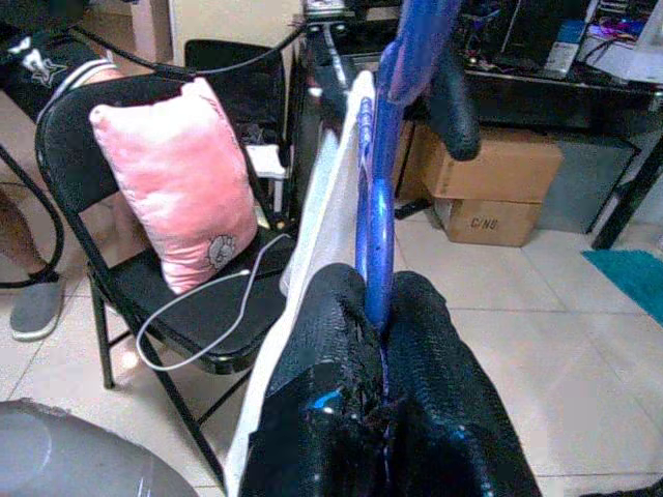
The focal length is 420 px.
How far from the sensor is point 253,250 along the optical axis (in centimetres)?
100.3

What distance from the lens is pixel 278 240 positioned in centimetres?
103.7

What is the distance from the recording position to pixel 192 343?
77.5cm

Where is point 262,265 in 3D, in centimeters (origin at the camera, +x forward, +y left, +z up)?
(96.1, 15.2, -4.8)

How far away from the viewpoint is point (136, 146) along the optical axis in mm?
717

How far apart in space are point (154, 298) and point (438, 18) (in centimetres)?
88.0

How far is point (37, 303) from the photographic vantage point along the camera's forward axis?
4.115ft

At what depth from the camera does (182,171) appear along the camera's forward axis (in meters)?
0.765

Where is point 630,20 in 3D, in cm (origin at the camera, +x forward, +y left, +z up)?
(141.8, -104.2, 77.4)

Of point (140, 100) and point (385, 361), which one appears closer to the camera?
point (385, 361)

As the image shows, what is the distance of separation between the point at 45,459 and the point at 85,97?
0.685m

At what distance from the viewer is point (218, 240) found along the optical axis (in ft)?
2.856

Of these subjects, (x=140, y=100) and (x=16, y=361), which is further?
(x=16, y=361)

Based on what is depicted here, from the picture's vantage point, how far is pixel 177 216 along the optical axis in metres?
0.776

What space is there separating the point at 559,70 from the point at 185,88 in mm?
1290

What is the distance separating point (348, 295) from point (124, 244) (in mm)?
1059

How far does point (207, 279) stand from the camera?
902mm

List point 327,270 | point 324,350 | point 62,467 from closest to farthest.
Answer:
point 324,350 < point 327,270 < point 62,467

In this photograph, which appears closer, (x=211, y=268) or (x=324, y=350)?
(x=324, y=350)

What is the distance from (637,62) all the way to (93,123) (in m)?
1.629

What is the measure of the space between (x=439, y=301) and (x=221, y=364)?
2.402ft

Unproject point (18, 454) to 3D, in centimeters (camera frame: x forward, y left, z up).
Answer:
(25.4, 18.9, -12.8)

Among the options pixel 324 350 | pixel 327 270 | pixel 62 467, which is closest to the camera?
pixel 324 350
